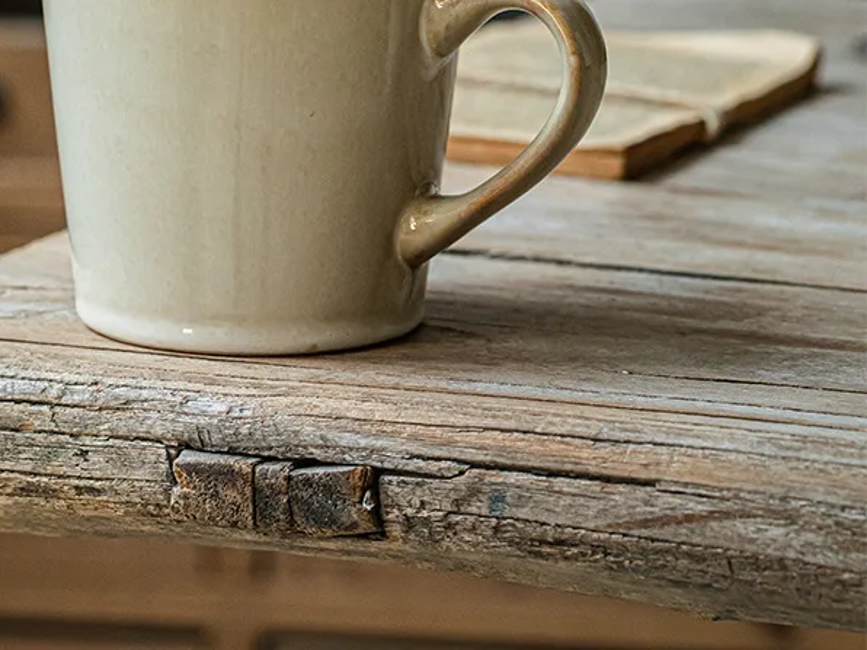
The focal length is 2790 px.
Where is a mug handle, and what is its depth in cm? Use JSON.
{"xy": [557, 130], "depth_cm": 58.3}
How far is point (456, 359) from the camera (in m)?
0.58
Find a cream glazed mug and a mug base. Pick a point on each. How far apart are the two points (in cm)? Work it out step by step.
Cream glazed mug: at (274, 109), depth ≈ 56.8 cm
Mug base: at (242, 336), depth ≈ 57.7 cm
Difference in the image plane ≈ 4.8 cm
Depth difference = 57.7 − 56.8 = 0.9 cm
Distance = √(difference in the image plane² + depth difference²) = √(4.8² + 0.9²) = 4.9 cm
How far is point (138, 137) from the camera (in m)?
0.58
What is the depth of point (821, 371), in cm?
57.7
